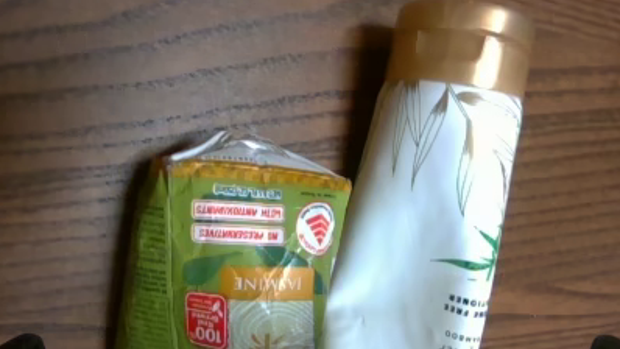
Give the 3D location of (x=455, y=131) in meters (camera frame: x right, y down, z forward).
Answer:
(0.045, -0.013, 0.159)

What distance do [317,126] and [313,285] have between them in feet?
0.233

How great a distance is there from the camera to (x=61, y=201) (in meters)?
0.153

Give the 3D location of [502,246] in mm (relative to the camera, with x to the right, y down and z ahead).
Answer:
(88, 33, 231)

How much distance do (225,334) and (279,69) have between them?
0.096m

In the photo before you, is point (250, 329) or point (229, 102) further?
point (229, 102)

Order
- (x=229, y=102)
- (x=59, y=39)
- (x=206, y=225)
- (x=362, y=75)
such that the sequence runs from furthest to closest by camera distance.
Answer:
(x=362, y=75) > (x=229, y=102) > (x=59, y=39) > (x=206, y=225)

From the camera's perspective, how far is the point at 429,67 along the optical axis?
0.165 m

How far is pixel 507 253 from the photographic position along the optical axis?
0.232 meters

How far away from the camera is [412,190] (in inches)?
6.41

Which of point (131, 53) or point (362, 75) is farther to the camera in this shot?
point (362, 75)

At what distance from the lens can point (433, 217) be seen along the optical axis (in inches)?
6.35

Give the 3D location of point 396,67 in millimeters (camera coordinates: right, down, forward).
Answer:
(30, -37, 177)

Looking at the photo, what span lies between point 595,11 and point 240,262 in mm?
228

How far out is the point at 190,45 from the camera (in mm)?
169

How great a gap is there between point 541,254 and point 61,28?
222mm

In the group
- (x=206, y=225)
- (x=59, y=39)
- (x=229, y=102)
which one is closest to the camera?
(x=206, y=225)

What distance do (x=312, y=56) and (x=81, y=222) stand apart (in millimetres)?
98

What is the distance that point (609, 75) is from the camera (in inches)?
10.22

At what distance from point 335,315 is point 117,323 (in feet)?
0.223

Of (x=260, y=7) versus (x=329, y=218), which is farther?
(x=260, y=7)

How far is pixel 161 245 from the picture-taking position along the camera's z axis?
13.1 cm

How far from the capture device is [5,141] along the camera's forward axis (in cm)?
14.7
